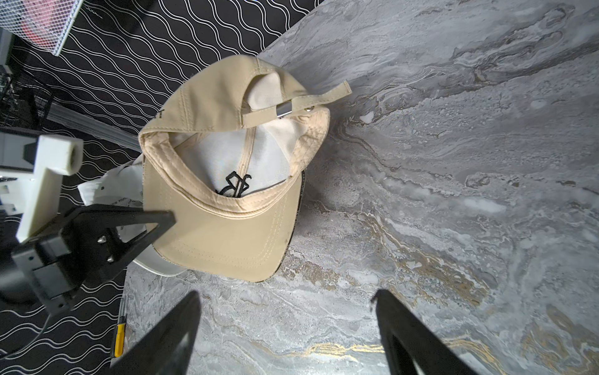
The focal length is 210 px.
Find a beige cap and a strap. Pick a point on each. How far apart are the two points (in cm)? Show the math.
Beige cap: at (231, 139), depth ≈ 28.5 cm
Strap: at (304, 102), depth ≈ 22.5 cm
Difference across the image ≈ 9.8 cm
Depth difference = 28.5 - 22.5 = 6.0 cm
Straight-line distance = √(difference across the image² + depth difference²) = √(9.8² + 6.0²) = 11.5 cm
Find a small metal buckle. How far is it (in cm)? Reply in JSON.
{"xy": [284, 108], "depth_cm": 23.1}
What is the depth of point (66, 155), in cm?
20.4
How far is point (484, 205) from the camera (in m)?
0.229
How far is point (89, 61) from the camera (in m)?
0.577
